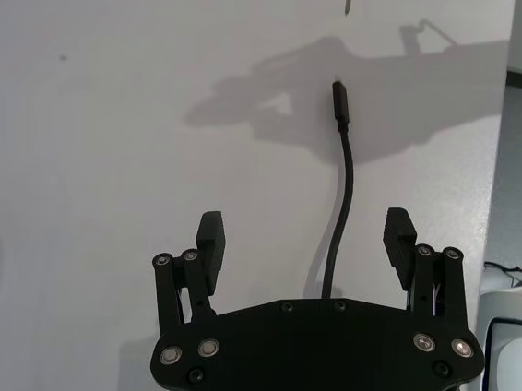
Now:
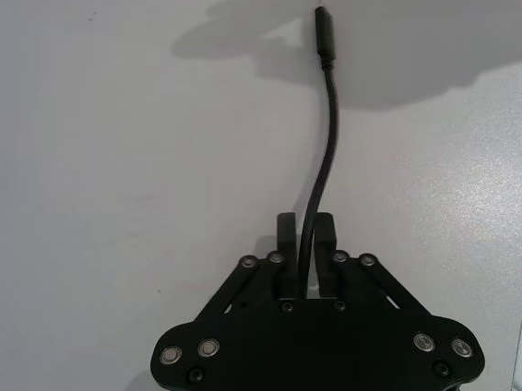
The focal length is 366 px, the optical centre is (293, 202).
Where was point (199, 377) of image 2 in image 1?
on the gripper
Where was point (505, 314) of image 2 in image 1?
hidden
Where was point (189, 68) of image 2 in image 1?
[200, 132]
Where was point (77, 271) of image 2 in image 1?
[110, 302]
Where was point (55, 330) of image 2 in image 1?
[92, 352]
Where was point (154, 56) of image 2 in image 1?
[171, 123]
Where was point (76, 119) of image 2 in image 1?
[107, 176]
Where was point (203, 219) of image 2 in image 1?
hidden
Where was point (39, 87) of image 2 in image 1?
[77, 150]
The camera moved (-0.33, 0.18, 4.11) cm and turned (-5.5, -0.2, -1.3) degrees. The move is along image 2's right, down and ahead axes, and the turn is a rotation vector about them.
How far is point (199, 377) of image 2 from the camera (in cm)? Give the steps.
Match in image 1: it moves with the camera, so can't triangulate
Estimated depth: about 9.4 cm
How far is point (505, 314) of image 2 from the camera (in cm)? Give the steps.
Match in image 1: hidden, so can't triangulate
Estimated depth: about 15.6 cm
